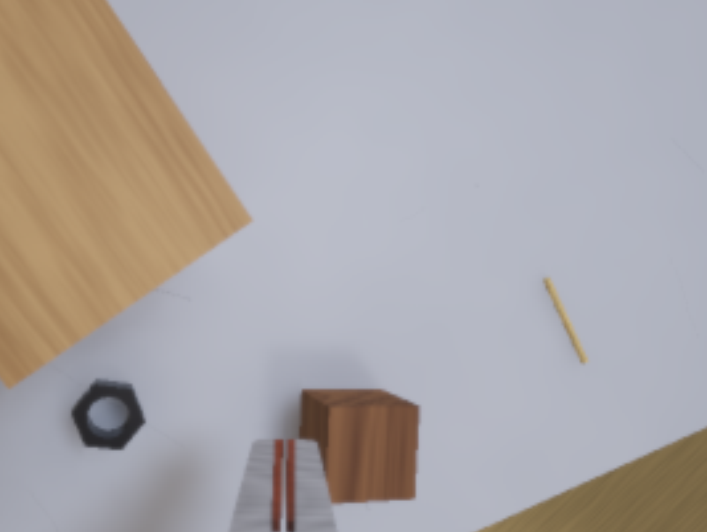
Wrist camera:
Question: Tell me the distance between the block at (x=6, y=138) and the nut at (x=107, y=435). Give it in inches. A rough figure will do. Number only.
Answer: 4

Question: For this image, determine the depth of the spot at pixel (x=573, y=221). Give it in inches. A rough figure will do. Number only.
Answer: 10

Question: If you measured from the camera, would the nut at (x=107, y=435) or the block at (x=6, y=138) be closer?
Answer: block

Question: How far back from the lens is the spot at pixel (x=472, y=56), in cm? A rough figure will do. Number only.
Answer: 24

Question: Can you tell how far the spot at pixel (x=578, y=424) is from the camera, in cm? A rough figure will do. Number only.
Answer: 25

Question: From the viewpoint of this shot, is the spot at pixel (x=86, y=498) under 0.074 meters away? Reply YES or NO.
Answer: NO.

